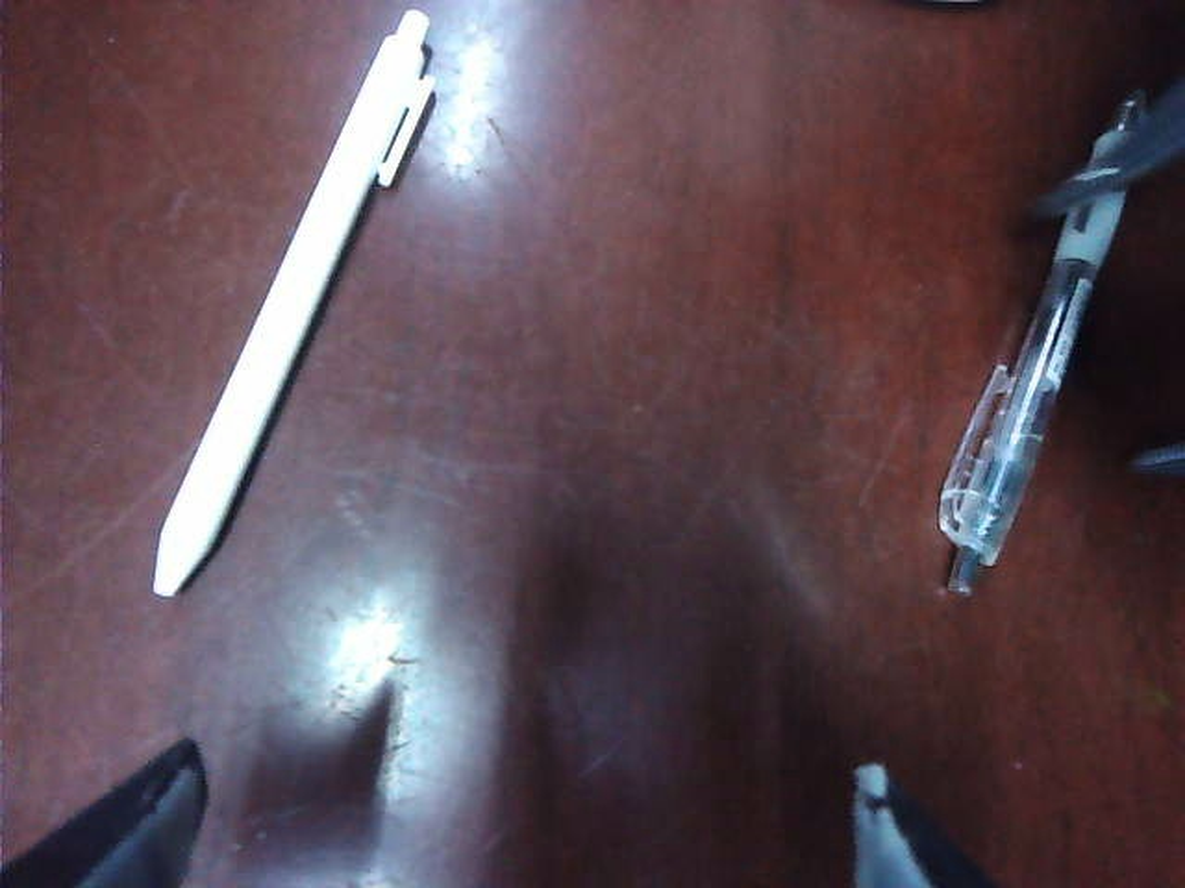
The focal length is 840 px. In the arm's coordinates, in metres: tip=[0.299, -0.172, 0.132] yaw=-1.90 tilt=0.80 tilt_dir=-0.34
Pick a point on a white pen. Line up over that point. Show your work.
White pen: at (373, 143)
Where the gripper would land: (553, 743)
Offset right in the image ≈ -0.047 m
Offset up in the image ≈ 0.132 m
Image right, in the arm's axes = (cos(yaw), sin(yaw)) = (cos(-1.90), sin(-1.90)) = (-0.323, -0.946)
Image up, in the arm's axes = (-sin(yaw), cos(yaw)) = (0.946, -0.323)
Move = offset right × image right + offset up × image up = -0.047 × (-0.323, -0.946) + 0.132 × (0.946, -0.323) = (0.140, 0.002) m
Goal = tip + move = (0.299, -0.172) + (0.140, 0.002) = (0.439, -0.170) m
Distance to move = √(0.140² + 0.002²) = 0.140 m
Lined up before the move (within 0.02 m)? 0.140 ≥ 0.02, so no
